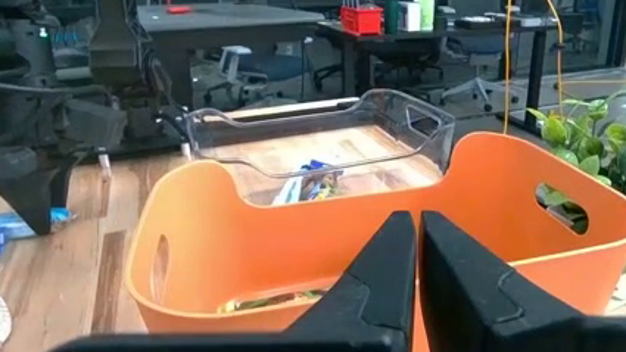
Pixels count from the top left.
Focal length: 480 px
The distance from the camera to the point at (242, 83) is 121 inches.
Looking through the camera, the point at (423, 74) is about 137 inches away.
Comparing the point at (304, 173) and the point at (268, 326), the more distant object is the point at (304, 173).
In terms of distance to the camera, between the point at (59, 189) and the point at (513, 199) the larger belongs to the point at (59, 189).
